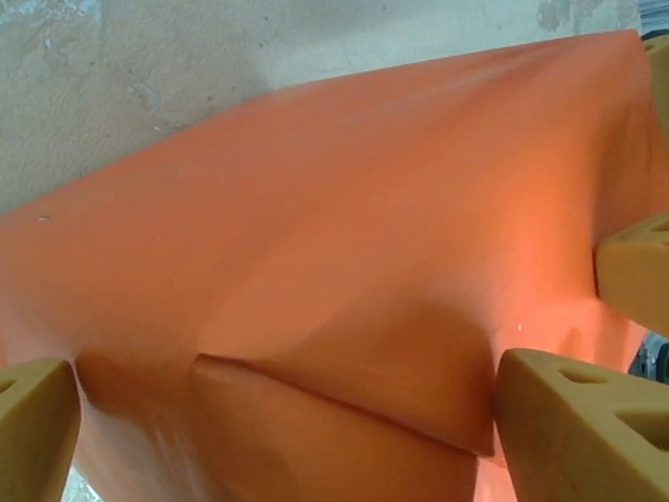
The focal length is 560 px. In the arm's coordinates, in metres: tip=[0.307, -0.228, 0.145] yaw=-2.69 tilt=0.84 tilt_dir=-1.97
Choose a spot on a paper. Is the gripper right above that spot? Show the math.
Paper: at (325, 264)
Where the gripper would land: (281, 377)
Offset right in the picture ≈ -0.007 m (measured in the arm's xy plane; from this camera angle, the point appears right of the landing spot)
Offset up in the picture ≈ 0.021 m
Picture right, in the arm's axes = (cos(yaw), sin(yaw)) = (cos(-2.69), sin(-2.69)) = (-0.900, -0.436)
Picture up, in the arm's axes = (-sin(yaw), cos(yaw)) = (0.436, -0.900)
Move = offset right · picture right + offset up · picture up = -0.007 · (-0.900, -0.436) + 0.021 · (0.436, -0.900) = (0.015, -0.016) m
Target = tip + move = (0.307, -0.228) + (0.015, -0.016) = (0.322, -0.244) m
Length of the move = √(0.015² + (-0.016)²) = 0.022 m
Lined up (within 0.02 m)? 0.022 ≥ 0.02, so no
